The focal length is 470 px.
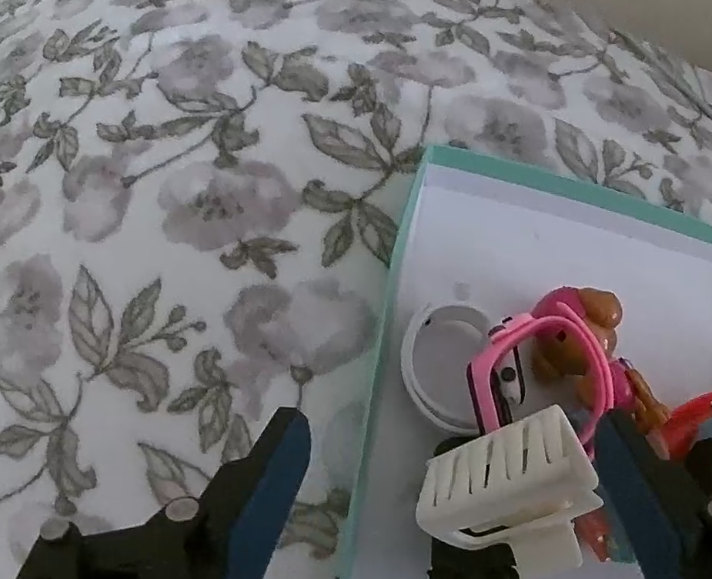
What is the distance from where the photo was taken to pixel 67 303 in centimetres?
21.5

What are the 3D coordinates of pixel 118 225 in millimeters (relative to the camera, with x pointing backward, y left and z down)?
(-234, 132, -34)

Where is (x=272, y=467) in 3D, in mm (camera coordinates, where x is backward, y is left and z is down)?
(-90, 18, 35)

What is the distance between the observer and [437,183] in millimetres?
243

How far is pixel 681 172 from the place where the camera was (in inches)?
10.67

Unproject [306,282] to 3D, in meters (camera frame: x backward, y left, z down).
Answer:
(-0.225, 0.024, -0.003)

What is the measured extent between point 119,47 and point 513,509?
385 millimetres

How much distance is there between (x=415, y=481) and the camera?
18.5 centimetres

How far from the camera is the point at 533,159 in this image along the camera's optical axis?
0.869ft

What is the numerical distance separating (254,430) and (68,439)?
9.5 centimetres

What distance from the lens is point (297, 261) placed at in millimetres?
229

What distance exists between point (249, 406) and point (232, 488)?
0.393ft

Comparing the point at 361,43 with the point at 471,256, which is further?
the point at 361,43

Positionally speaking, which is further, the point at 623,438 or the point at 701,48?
the point at 701,48

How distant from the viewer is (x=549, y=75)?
0.991 feet

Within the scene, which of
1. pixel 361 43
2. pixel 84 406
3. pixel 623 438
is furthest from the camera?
pixel 361 43

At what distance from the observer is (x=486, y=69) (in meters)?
0.298

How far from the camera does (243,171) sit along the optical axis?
9.87 inches

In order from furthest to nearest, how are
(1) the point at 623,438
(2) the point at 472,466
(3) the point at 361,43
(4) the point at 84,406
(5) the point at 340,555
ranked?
(3) the point at 361,43, (4) the point at 84,406, (5) the point at 340,555, (2) the point at 472,466, (1) the point at 623,438

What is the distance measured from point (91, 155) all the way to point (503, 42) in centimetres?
30.2

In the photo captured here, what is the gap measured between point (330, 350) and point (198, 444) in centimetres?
7.3

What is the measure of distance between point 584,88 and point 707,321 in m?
0.193

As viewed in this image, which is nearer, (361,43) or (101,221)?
(101,221)
